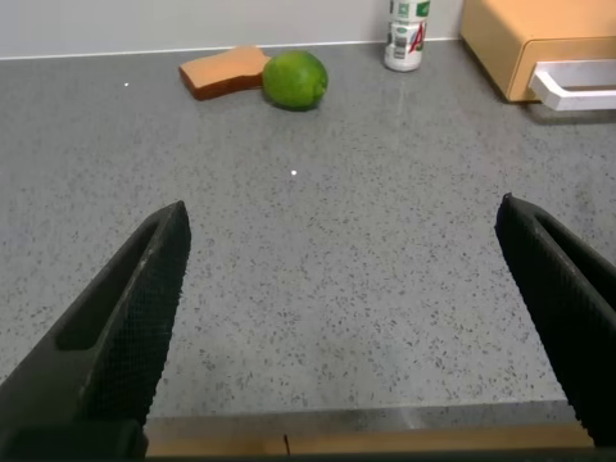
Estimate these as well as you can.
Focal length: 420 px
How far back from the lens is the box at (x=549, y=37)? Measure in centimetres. 44.3 cm
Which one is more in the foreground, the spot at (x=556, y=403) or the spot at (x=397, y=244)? the spot at (x=556, y=403)
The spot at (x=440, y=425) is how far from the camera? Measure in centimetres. 25.8 cm
